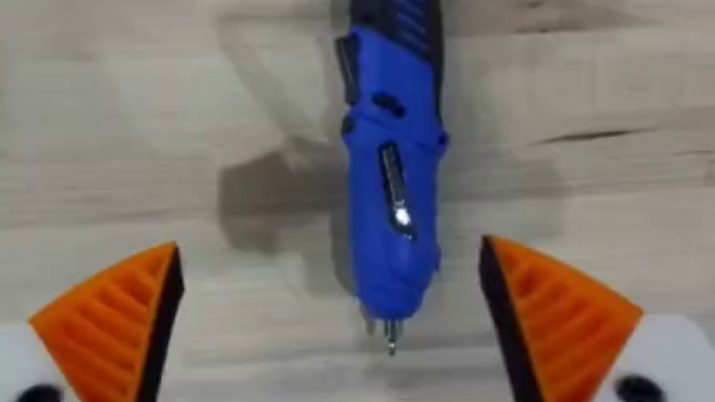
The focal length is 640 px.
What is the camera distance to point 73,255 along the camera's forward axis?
35.1cm

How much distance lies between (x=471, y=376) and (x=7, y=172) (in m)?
0.293

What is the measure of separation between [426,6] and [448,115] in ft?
0.220

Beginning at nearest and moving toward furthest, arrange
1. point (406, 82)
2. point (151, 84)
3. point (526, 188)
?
1. point (406, 82)
2. point (151, 84)
3. point (526, 188)

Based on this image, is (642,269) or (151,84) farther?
(642,269)

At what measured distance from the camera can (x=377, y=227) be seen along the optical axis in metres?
0.321

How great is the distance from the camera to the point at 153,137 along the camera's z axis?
0.344 meters

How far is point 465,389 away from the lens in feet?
1.275

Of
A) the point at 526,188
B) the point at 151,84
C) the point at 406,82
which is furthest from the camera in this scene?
the point at 526,188

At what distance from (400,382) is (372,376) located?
0.017 m

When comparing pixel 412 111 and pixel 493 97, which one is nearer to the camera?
pixel 412 111

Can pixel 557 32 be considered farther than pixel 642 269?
No

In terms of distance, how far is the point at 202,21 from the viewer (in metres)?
0.336

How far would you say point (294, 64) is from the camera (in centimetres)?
34.4

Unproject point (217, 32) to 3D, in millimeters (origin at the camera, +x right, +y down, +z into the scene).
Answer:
(-75, -90, 338)

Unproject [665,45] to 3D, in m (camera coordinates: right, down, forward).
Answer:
(0.169, -0.085, 0.361)

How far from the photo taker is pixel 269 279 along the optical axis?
365 millimetres

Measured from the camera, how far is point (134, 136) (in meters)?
0.343

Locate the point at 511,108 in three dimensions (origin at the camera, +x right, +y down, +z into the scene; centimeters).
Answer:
(8.5, -5.1, 36.0)

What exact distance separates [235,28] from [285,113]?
52 mm

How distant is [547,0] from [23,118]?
0.290m

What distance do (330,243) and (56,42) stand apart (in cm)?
18.4

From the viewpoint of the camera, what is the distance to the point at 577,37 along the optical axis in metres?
0.356
